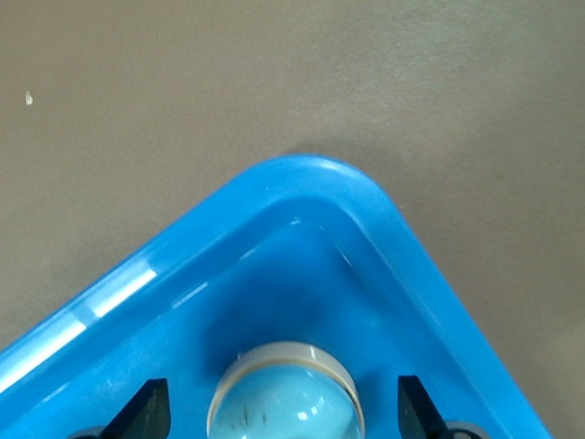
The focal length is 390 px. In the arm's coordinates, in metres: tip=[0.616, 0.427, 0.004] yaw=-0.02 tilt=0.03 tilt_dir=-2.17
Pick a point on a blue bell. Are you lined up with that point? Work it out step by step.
Blue bell: at (285, 422)
Where the gripper would land: (283, 384)
Gap right in the image ≈ 0.003 m
Gap up in the image ≈ 0.004 m
Image right, in the arm's axes = (cos(yaw), sin(yaw)) = (cos(-0.02), sin(-0.02)) = (1.000, -0.020)
Image up, in the arm's axes = (-sin(yaw), cos(yaw)) = (0.020, 1.000)
Move = gap right × image right + gap up × image up = 0.003 × (1.000, -0.020) + 0.004 × (0.020, 1.000) = (0.003, 0.004) m
Goal = tip + move = (0.616, 0.427) + (0.003, 0.004) = (0.619, 0.431) m
Length of the move = √(0.003² + 0.004²) = 0.005 m
Lined up (within 0.02 m)? 0.005 < 0.02, so yes
